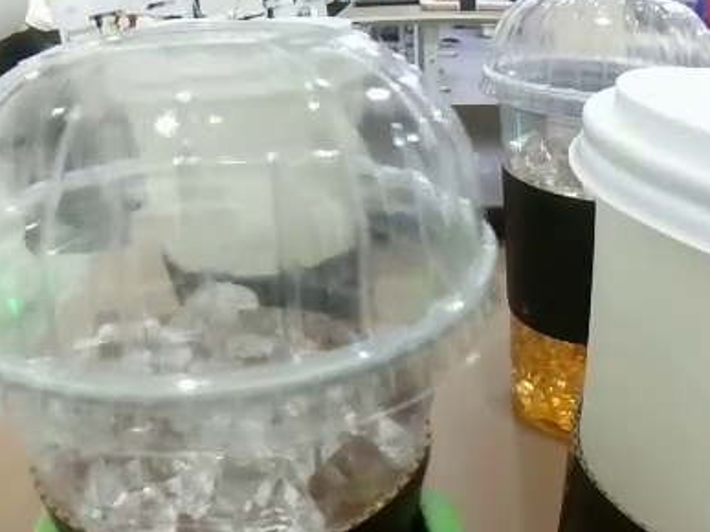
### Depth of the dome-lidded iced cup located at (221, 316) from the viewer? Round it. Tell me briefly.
Depth: 0.07 metres.

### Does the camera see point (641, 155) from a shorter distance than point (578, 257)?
yes

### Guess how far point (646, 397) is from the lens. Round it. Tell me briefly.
Around 0.11 metres.

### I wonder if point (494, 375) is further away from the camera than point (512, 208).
yes

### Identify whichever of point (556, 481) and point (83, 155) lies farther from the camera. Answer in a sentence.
The farther one is point (556, 481).

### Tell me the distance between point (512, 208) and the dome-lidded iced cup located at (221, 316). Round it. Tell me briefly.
0.18 metres

